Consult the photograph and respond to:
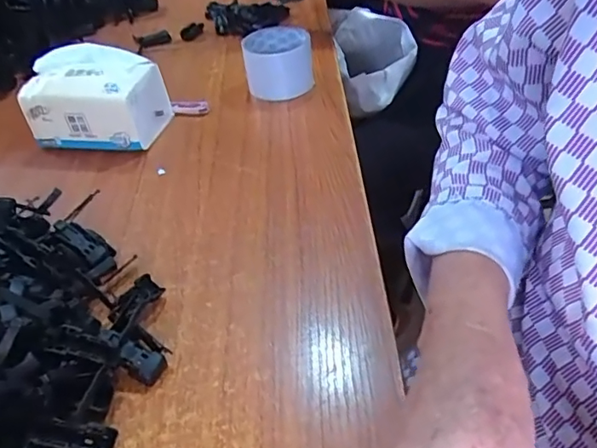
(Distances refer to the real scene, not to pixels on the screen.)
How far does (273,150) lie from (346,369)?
28.1 cm

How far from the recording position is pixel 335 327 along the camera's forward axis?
387 millimetres

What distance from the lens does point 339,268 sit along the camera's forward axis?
429 mm

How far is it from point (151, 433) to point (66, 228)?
189mm

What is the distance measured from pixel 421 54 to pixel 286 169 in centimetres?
44.7

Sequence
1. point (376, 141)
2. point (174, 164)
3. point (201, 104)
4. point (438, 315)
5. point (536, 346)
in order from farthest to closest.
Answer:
point (376, 141) → point (201, 104) → point (174, 164) → point (536, 346) → point (438, 315)

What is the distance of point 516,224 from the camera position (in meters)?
0.305

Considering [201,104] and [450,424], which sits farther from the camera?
[201,104]

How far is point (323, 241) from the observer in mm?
457

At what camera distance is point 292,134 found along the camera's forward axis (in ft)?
1.928

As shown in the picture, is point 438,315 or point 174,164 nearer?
point 438,315

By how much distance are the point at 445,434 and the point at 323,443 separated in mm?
137

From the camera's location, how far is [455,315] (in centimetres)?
25.6

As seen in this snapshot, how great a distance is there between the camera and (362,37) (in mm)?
978

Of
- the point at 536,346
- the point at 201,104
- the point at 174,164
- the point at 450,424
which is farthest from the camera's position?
the point at 201,104

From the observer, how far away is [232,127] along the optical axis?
1.982ft

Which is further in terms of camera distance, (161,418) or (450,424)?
(161,418)

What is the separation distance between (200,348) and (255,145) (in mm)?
264

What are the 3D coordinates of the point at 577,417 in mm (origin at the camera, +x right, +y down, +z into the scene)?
(159, 110, 292)

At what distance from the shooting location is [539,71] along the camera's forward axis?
287 millimetres

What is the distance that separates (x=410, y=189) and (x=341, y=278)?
1.420ft

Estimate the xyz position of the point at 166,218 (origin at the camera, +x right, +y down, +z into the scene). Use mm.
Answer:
(-124, -5, 495)

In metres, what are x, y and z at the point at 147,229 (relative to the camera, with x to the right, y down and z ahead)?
(-0.140, 0.005, 0.488)
